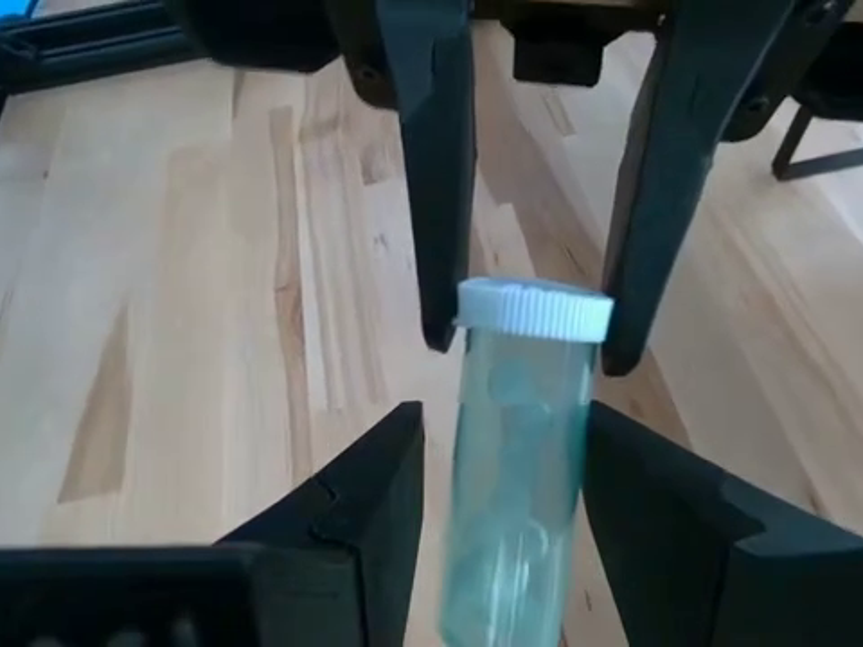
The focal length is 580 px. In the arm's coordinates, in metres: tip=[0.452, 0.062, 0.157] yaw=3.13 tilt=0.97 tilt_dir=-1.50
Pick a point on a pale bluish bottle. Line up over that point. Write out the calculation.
Pale bluish bottle: pixel (518, 448)
Where the gripper would land: (510, 421)
Gap right in the image ≈ 0.001 m
Gap up in the image ≈ -0.010 m
Image right, in the arm's axes = (cos(yaw), sin(yaw)) = (cos(3.13), sin(3.13)) = (-1.000, 0.012)
Image up, in the arm's axes = (-sin(yaw), cos(yaw)) = (-0.012, -1.000)
Move = gap right × image right + gap up × image up = 0.001 × (-1.000, 0.012) + (-0.010) × (-0.012, -1.000) = (-0.001, 0.010) m
Goal = tip + move = (0.452, 0.062) + (-0.001, 0.010) = (0.451, 0.072) m
Length of the move = √((-0.001)² + 0.010²) = 0.010 m
Lined up to begin with (within 0.02 m)? 0.010 < 0.02, so yes
